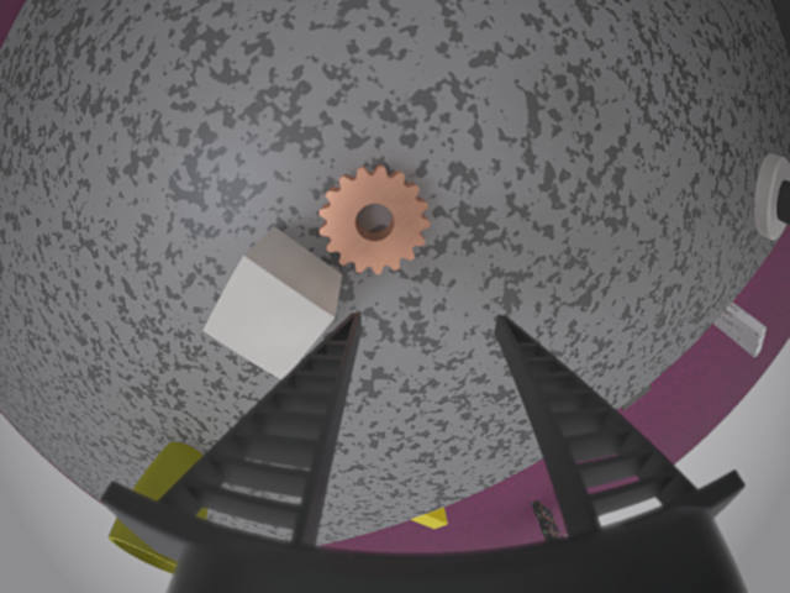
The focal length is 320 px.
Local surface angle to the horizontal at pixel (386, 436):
0°
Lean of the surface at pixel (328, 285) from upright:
0°
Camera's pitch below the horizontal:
63°
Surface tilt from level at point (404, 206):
0°
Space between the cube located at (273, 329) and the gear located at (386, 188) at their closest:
0.010 meters
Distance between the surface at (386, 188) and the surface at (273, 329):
0.075 meters
